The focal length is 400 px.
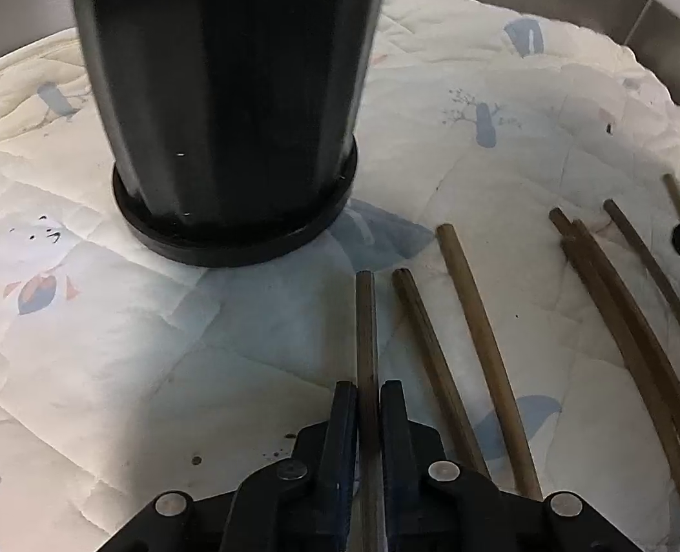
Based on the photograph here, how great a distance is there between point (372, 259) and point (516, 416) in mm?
84

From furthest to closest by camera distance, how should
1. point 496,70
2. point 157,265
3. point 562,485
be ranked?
point 496,70, point 157,265, point 562,485

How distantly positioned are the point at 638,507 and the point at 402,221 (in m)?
0.17

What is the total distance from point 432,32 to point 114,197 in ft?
0.80

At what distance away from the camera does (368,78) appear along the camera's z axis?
0.23 m

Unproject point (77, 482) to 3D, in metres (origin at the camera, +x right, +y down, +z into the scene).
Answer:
(-0.093, 0.070, 0.102)

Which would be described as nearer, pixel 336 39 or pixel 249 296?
pixel 336 39

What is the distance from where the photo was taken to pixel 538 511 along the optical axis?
0.210 feet

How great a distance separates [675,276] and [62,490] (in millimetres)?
326

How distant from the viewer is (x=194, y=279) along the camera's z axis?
0.15 meters

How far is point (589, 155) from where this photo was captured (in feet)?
0.75

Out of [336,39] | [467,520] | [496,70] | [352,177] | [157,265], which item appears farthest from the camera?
[496,70]

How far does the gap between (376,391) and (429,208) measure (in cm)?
9.3

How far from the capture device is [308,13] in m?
0.08

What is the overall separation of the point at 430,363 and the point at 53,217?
182 mm

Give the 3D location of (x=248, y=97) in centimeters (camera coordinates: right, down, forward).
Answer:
(-2.5, -4.7, 9.7)

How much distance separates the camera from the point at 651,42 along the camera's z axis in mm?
330

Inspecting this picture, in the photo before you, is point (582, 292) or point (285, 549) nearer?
point (285, 549)

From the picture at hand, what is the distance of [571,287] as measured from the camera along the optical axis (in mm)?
167

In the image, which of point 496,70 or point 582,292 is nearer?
point 582,292

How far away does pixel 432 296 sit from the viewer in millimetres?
157

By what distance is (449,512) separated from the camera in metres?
0.07

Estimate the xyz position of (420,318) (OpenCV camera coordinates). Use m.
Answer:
(0.031, 0.016, 0.148)
